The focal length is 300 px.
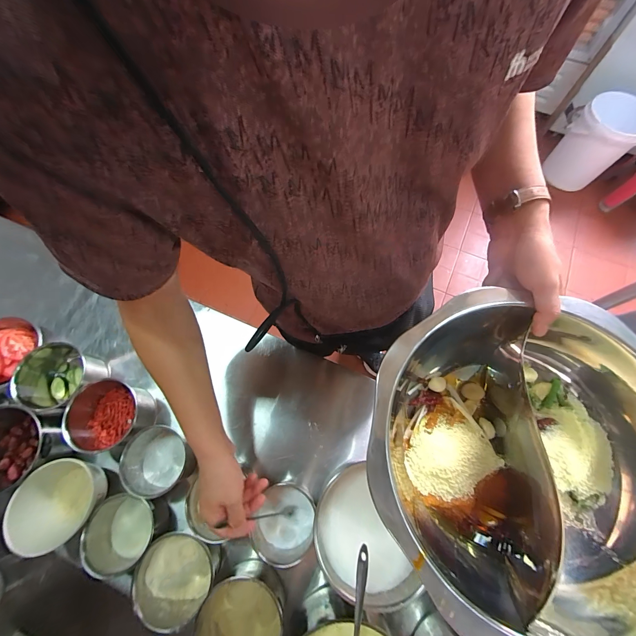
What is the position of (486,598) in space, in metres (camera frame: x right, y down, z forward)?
(0.180, 0.300, 0.317)

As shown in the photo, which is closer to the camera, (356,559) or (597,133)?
(356,559)

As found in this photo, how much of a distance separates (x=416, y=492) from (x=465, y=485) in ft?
0.209

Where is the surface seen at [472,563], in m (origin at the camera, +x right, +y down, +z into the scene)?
(0.173, 0.275, 0.333)

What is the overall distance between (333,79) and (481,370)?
408 millimetres

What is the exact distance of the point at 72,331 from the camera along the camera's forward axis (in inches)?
28.14

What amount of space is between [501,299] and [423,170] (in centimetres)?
20.6

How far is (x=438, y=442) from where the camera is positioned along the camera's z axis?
0.392 m

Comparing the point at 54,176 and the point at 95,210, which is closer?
the point at 54,176

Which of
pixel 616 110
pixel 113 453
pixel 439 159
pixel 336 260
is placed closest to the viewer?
pixel 439 159

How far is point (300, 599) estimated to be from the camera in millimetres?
560

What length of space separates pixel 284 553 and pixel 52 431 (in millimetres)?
494

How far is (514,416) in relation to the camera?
1.312 feet

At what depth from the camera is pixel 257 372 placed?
2.274ft

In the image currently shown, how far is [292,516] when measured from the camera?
561 millimetres

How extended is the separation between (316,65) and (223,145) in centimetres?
7.0

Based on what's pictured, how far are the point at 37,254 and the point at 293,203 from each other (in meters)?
0.902

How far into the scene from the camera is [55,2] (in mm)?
127

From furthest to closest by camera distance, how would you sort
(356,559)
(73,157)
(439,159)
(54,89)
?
(356,559), (439,159), (73,157), (54,89)

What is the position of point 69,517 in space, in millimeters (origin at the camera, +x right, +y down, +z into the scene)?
(-465, 373, 556)

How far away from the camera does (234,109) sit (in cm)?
17.9

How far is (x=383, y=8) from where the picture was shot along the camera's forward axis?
0.540 feet

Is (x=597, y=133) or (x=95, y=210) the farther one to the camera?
(x=597, y=133)
